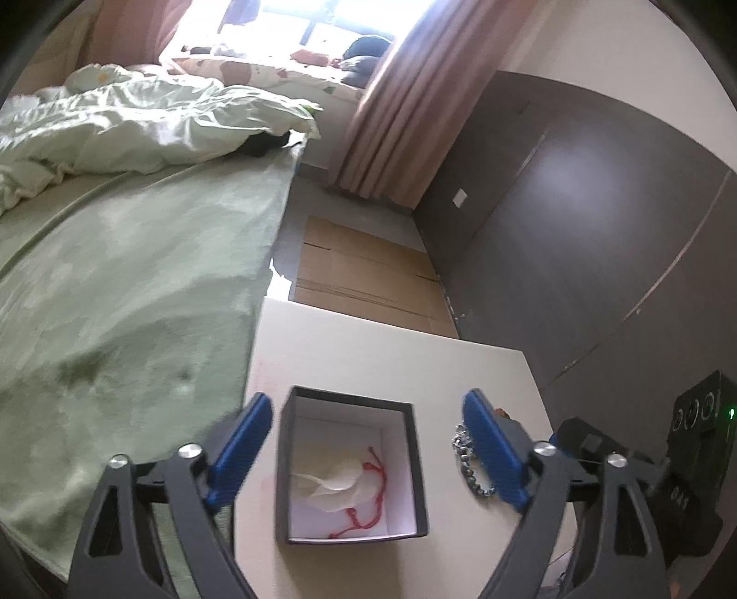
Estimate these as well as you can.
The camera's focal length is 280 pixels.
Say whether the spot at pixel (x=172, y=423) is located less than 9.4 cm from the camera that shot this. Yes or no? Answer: No.
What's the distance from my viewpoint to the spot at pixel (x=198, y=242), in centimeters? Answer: 32.5 cm.
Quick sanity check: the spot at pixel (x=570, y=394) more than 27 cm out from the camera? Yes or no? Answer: Yes.
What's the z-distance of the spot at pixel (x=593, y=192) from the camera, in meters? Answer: 0.626 m.
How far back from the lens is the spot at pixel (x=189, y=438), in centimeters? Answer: 18.1 cm.
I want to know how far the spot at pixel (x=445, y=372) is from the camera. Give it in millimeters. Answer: 363 mm.
